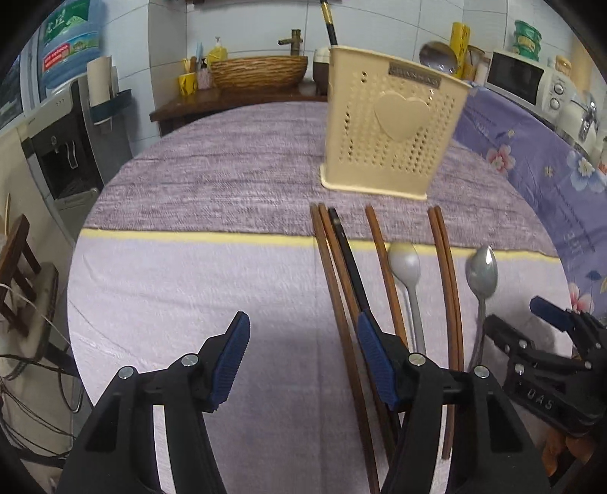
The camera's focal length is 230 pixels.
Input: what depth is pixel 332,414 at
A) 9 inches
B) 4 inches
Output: B) 4 inches
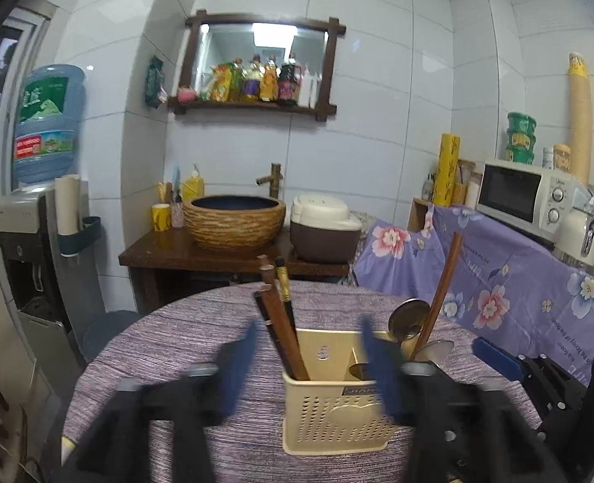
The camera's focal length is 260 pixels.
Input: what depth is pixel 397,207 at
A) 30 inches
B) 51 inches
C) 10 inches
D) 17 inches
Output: B) 51 inches
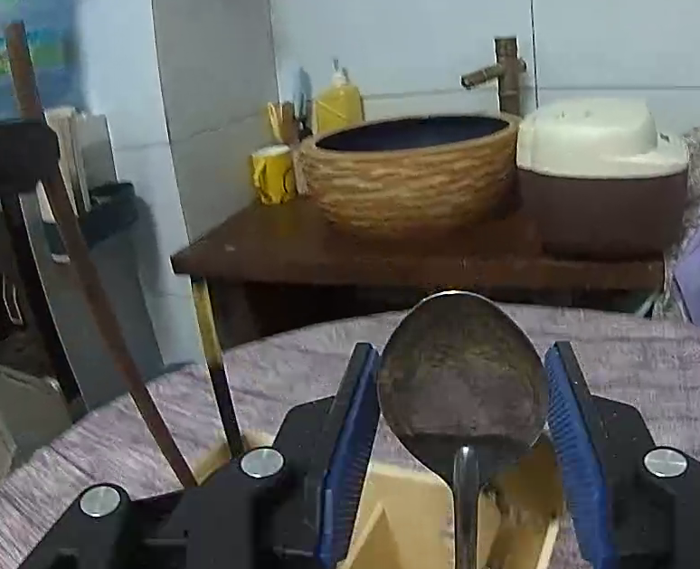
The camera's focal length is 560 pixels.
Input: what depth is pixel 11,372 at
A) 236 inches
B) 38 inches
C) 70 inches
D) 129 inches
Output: B) 38 inches
